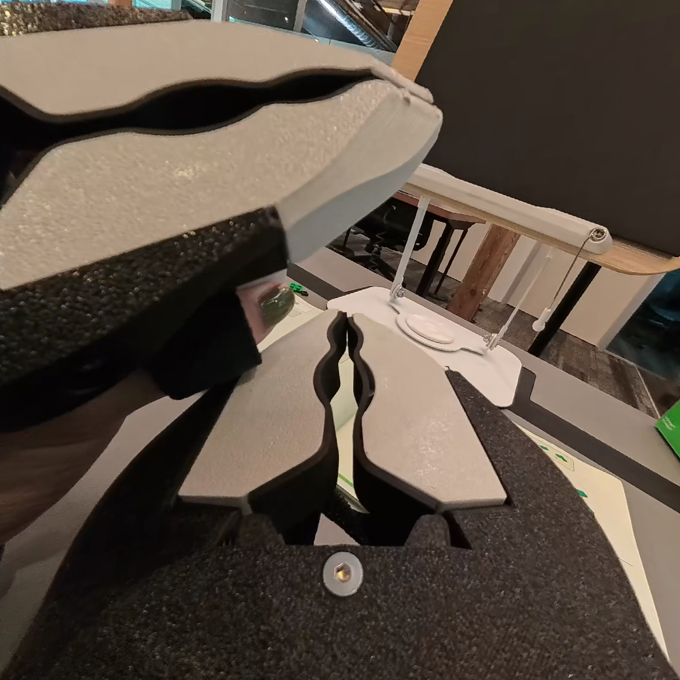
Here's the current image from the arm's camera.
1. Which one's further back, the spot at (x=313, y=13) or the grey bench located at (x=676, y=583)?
spot at (x=313, y=13)
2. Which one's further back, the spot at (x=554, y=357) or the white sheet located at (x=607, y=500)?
spot at (x=554, y=357)
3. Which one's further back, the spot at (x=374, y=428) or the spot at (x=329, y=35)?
spot at (x=329, y=35)
